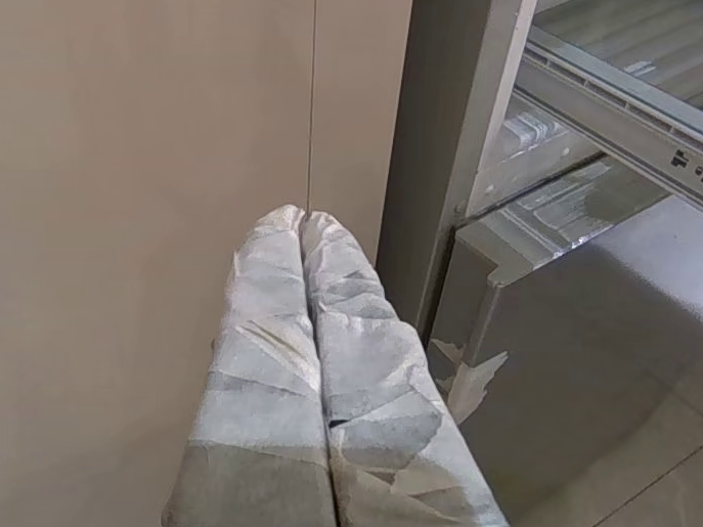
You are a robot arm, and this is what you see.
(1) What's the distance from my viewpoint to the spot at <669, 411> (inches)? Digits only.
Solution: 48.0
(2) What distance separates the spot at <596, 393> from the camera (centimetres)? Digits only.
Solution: 80.7
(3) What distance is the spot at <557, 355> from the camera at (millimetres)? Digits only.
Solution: 618
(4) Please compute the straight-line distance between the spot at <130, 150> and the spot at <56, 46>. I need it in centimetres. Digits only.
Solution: 6.0
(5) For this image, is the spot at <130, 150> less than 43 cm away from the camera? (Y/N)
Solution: Y
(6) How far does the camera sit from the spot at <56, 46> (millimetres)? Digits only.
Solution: 237
